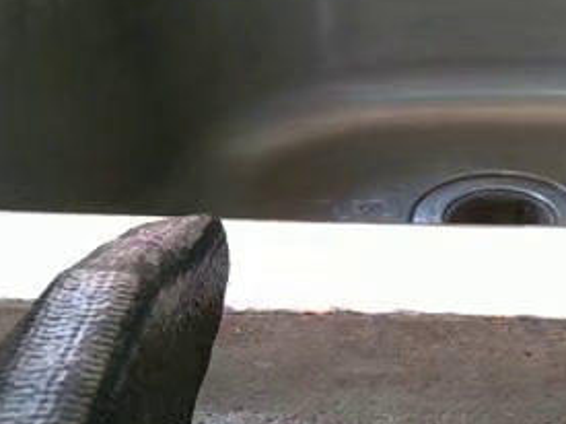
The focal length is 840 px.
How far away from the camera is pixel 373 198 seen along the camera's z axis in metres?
0.520

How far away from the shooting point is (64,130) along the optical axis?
0.394 metres

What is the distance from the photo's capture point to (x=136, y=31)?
460 millimetres

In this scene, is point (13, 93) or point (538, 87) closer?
point (13, 93)

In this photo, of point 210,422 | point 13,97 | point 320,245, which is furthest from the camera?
point 13,97

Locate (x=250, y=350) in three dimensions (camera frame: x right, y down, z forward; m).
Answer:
(-0.004, 0.019, 0.116)

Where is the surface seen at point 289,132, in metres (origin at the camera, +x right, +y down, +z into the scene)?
(0.005, -0.053, 0.558)

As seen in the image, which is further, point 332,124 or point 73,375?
point 332,124

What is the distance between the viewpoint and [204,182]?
0.509 m

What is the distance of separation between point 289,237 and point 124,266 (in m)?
0.058

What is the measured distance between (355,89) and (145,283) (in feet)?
1.656

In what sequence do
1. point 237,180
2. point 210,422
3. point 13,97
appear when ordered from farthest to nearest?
point 237,180
point 13,97
point 210,422

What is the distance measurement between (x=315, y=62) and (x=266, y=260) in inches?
17.49

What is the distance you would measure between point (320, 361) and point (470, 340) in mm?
20

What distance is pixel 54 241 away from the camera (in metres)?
0.147

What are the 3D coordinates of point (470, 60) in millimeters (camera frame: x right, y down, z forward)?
(130, -105, 569)

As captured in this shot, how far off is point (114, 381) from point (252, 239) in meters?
0.072

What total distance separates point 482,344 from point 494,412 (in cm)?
1.2

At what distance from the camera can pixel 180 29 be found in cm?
49.4

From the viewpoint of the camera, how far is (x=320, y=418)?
0.339 ft

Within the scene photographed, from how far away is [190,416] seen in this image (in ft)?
0.316

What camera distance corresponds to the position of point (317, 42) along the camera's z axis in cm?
56.0

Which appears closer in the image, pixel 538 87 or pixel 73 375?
pixel 73 375
